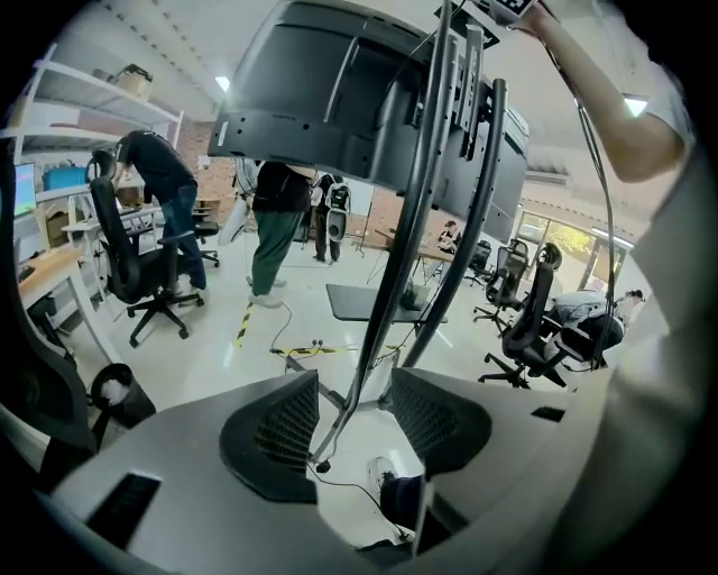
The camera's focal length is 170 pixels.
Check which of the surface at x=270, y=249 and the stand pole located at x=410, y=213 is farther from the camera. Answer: the surface at x=270, y=249
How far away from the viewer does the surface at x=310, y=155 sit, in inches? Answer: 12.6 inches
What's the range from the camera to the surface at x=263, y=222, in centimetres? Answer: 107.7 centimetres
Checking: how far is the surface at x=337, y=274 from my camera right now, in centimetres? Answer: 242.2 centimetres
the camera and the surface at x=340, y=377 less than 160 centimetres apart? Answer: yes
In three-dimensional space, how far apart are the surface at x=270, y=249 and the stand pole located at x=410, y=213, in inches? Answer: 44.4 inches
